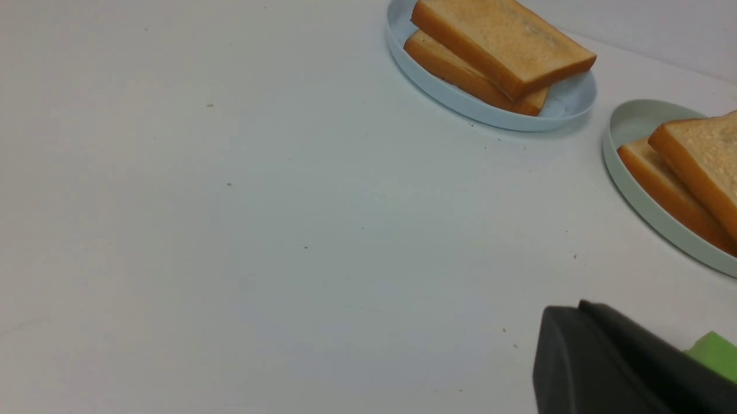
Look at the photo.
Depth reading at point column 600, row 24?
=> Relative to the camera, point column 600, row 24 sits at a depth of 0.557 m.
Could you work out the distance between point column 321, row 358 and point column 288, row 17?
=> The estimated distance from point column 288, row 17 to point column 321, row 358 is 0.293 m.
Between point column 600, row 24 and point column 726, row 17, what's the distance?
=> The real-world distance between point column 600, row 24 and point column 726, row 17 is approximately 0.127 m.
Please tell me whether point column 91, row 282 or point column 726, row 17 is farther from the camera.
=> Between point column 91, row 282 and point column 726, row 17, the one lying at greater depth is point column 726, row 17.
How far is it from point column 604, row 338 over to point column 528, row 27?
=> Point column 528, row 27 lies at a distance from point column 604, row 338 of about 0.394 m.
